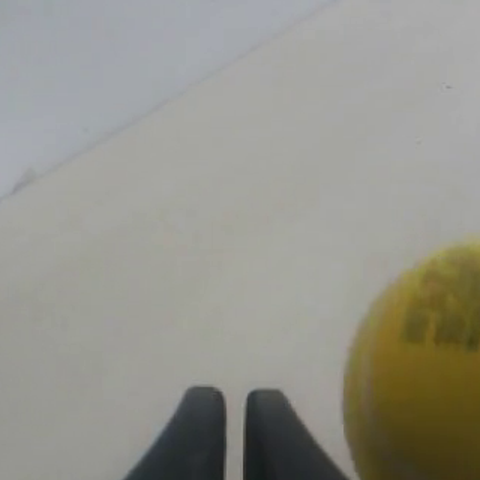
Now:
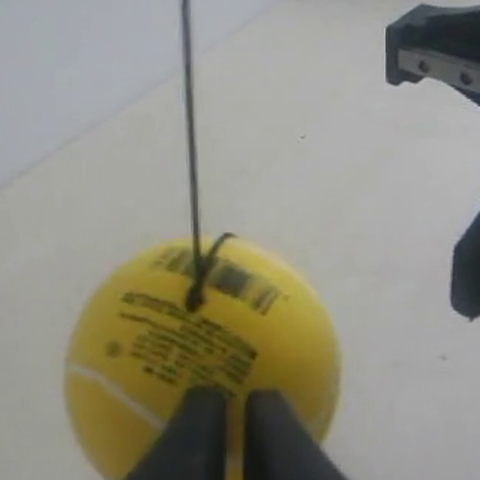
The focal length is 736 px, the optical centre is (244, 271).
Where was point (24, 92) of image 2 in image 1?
[167, 23]
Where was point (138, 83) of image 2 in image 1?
[275, 21]
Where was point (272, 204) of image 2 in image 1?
[408, 153]
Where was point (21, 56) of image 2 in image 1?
out of view
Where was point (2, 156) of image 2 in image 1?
[141, 87]
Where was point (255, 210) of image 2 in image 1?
[391, 158]
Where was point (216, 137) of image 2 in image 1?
[352, 80]
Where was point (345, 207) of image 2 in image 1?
out of view
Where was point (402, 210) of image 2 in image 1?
out of view
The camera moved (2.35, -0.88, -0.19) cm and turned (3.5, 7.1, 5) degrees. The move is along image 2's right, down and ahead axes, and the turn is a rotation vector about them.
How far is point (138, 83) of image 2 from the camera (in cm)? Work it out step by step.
Match in image 1: (275, 21)
Lens distortion: small
With the camera's turn undone = (275, 21) rotated by (-3.5, -7.1, -5) degrees = (164, 71)
Parallax in x = 164 − 138 = 26 px
Pixels from centre = 164 − 244 = -80 px
Depth = (focal length × move right − pixels from centre × move ahead) ÷ parallax = (736 × 2.35 − (-80) × (-0.19)) ÷ 26 = (1729.6 − 15.2) ÷ 26 = 1714.4 ÷ 26 = 65.9 cm
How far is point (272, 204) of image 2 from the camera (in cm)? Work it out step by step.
Match in image 1: (408, 153)
Lens distortion: small
With the camera's turn undone = (408, 153) rotated by (-3.5, -7.1, -5) degrees = (305, 191)
Parallax in x = 305 − 272 = 33 px
Pixels from centre = 305 − 244 = 61 px
Depth = (focal length × move right − pixels from centre × move ahead) ÷ parallax = (736 × 2.35 − 61 × (-0.19)) ÷ 33 = (1729.6 − (-11.59)) ÷ 33 = 1741.19 ÷ 33 = 52.8 cm
